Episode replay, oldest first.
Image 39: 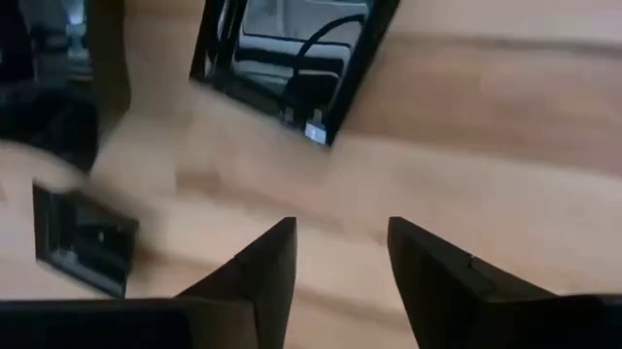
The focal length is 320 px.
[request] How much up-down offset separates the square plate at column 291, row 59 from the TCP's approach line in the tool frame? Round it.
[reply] up by 6 centimeters
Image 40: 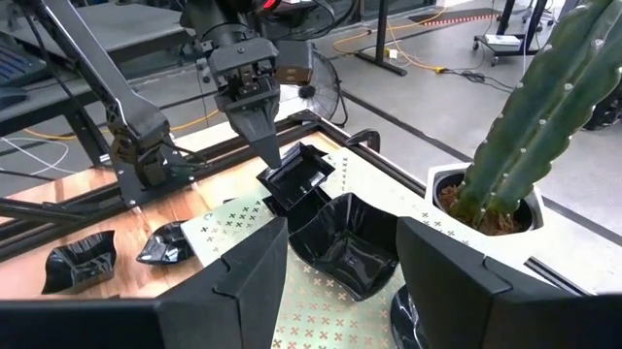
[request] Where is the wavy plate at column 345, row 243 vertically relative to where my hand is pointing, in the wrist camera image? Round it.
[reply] down by 11 centimeters
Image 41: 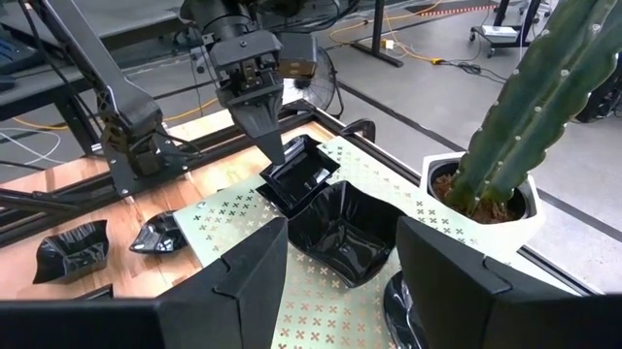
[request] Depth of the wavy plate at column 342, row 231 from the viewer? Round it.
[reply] about 29 centimeters
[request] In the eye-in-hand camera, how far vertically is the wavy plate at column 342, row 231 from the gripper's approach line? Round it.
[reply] down by 10 centimeters
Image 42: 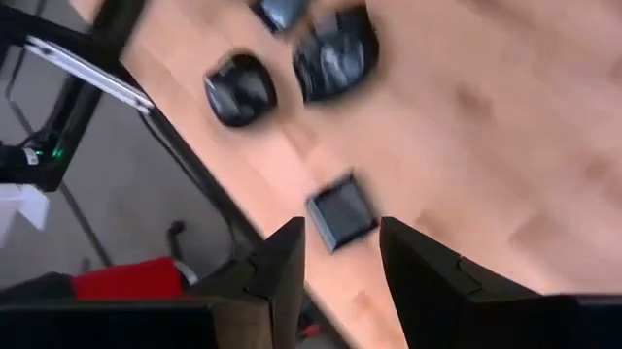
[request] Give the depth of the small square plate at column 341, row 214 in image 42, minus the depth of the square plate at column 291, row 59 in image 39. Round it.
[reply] 21 centimeters
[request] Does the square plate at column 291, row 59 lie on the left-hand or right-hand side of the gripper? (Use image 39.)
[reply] left
